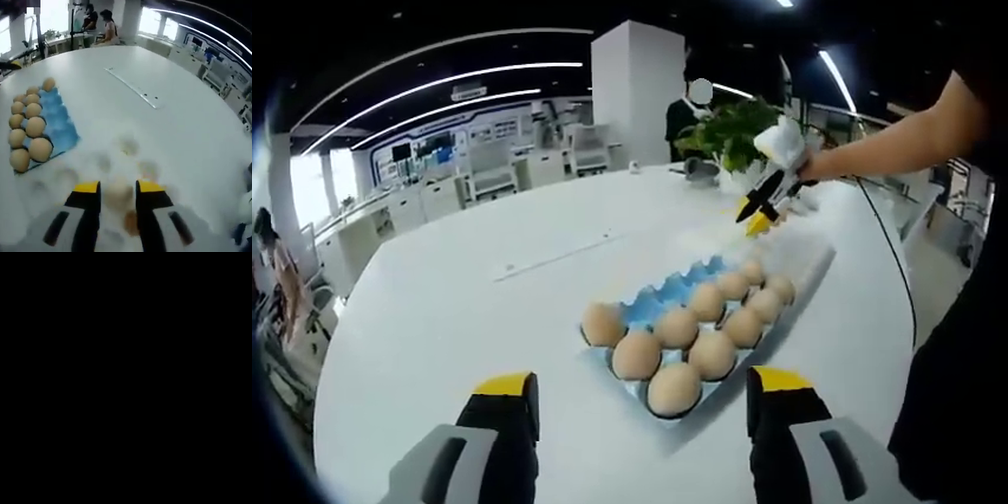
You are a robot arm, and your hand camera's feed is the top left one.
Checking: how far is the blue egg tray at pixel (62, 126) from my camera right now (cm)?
17.7
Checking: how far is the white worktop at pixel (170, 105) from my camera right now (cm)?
31.1
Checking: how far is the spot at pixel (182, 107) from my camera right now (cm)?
31.9
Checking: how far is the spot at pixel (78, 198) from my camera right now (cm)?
7.0
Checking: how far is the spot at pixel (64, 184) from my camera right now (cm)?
11.5
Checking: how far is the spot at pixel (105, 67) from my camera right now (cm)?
41.4
